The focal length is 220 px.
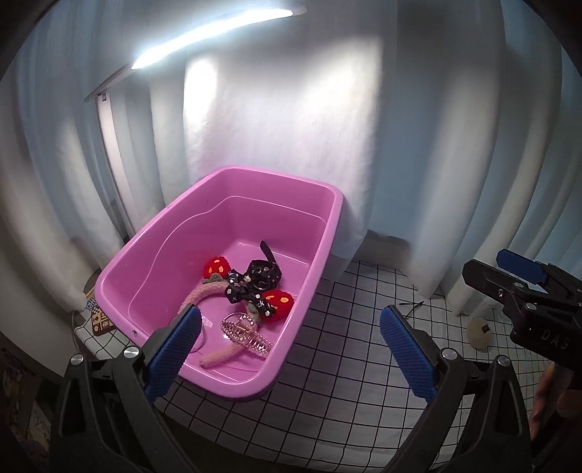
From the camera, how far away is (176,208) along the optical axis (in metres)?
0.32

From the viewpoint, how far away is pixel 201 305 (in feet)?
1.28

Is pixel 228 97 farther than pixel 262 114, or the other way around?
pixel 262 114

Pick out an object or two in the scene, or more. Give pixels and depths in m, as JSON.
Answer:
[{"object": "pink tub", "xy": [152, 250], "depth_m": 0.288}]

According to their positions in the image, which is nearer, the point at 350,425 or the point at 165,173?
the point at 350,425

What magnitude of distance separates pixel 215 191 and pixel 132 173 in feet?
0.72

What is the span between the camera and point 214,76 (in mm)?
269

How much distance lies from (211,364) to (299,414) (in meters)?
0.16

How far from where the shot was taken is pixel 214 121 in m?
0.32

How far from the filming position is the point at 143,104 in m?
0.34

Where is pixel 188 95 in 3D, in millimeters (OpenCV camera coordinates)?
(-168, -243, 279)

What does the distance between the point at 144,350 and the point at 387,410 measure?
15.08 inches

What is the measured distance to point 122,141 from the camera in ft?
1.08

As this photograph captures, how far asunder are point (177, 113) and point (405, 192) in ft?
1.60

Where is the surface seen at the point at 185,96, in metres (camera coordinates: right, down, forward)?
(-0.176, -0.245, 0.281)

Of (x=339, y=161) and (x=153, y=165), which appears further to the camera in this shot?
(x=153, y=165)

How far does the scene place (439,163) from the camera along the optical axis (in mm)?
297

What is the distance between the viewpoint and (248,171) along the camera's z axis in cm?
40.8
